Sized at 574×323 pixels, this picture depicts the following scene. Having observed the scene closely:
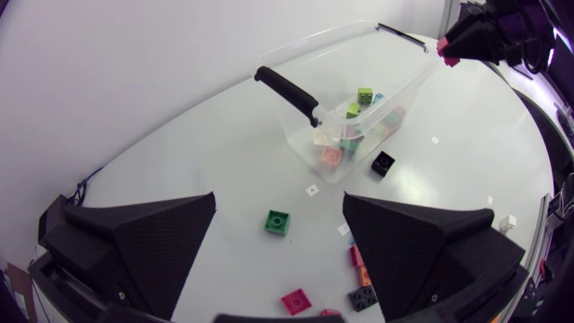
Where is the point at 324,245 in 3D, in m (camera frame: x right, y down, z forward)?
(0.068, 0.148, 0.273)

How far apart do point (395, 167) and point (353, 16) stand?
594 millimetres

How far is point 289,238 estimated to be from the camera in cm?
28.8

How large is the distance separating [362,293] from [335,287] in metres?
0.042

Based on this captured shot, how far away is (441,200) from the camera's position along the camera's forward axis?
10.62 inches

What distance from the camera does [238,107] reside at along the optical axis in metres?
0.490

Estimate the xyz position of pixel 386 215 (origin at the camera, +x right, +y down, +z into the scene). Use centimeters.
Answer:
(3.9, 2.5, 6.4)

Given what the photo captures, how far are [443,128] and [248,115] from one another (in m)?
0.466

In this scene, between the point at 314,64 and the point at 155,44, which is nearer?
the point at 314,64

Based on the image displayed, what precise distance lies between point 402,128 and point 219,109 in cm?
43.5

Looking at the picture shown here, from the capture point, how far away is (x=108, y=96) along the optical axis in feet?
1.179

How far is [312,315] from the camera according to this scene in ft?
0.687

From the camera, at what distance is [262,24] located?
480mm

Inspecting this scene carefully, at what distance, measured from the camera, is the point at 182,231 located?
6.8 cm

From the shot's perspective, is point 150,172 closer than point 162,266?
No

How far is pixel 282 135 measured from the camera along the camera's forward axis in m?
0.412

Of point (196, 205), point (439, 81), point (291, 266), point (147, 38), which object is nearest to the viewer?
point (196, 205)

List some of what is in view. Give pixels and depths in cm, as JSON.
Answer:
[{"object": "green brick", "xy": [277, 222], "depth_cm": 29.5}, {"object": "container", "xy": [341, 38], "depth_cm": 32.9}]
